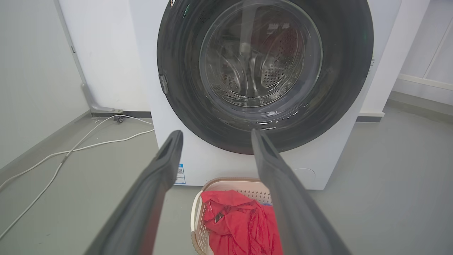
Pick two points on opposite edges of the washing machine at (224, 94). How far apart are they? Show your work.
Real size ≈ 60.1 cm
Opposite edges: (147, 94), (365, 94)
Size in the image = 365 - 147 = 218 px
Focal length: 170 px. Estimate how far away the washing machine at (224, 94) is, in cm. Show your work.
Distance from the camera = focal length * real size / size in the image = 170 * 60.1 / 218 = 46.9 cm
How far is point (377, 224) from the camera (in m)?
0.56
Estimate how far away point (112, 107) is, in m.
1.17
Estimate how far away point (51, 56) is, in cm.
86.2
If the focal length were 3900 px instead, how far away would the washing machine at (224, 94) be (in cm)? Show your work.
Distance from the camera = focal length * real size / size in the image = 3900 * 60.1 / 218 = 1075.2 cm
